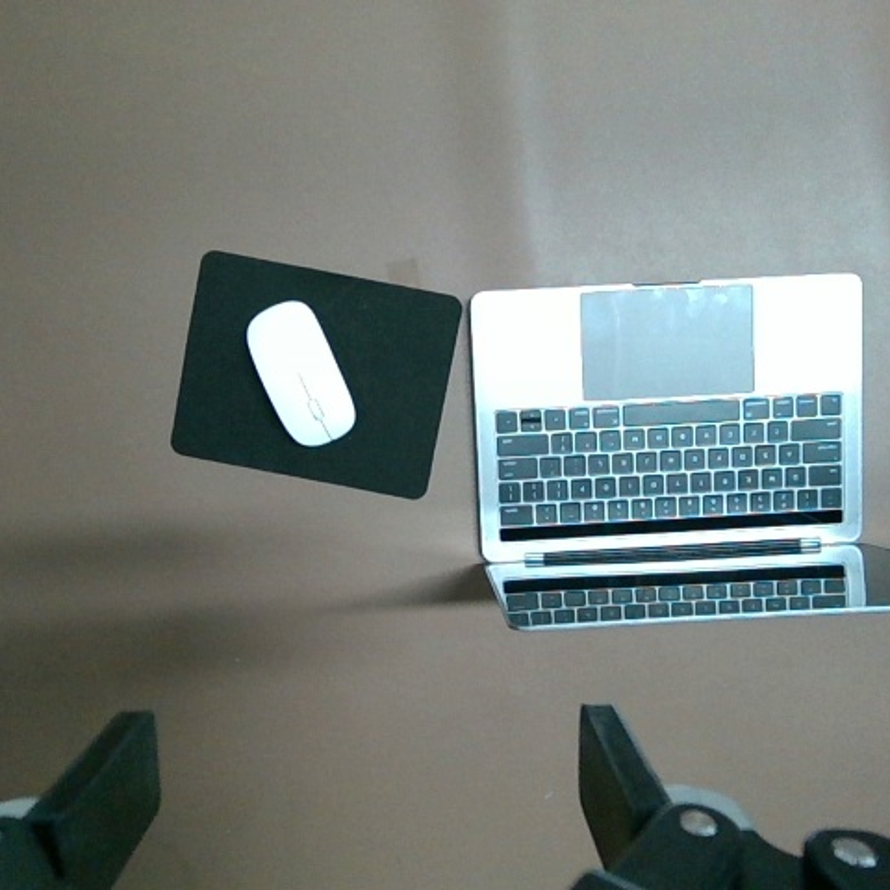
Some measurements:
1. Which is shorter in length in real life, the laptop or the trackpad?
the trackpad
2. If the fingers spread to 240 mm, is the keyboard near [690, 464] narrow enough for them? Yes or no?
yes
